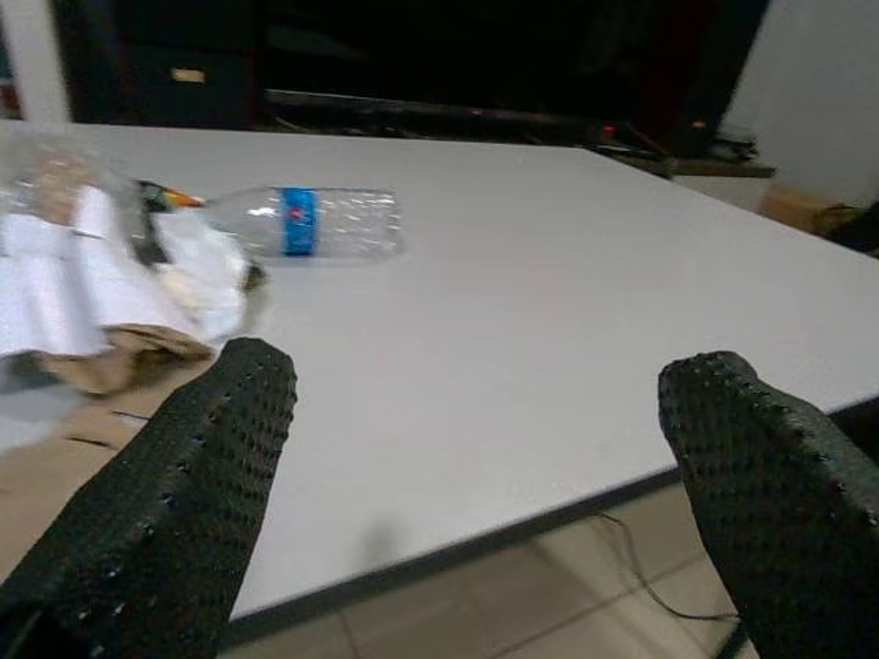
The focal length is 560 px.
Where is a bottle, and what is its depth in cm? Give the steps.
Pixel: (272, 220)
Edge pixels: (302, 254), (303, 188)
Span in pixels = √((303 - 302)² + (254 - 188)²) = 66 px
Physical span ≈ 4.8 cm
Depth = focal length · physical span / span in pixels = 560 · 4.8 / 66 = 40.7 cm
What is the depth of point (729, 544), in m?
0.081
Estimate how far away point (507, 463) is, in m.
0.257
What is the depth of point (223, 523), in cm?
7.2
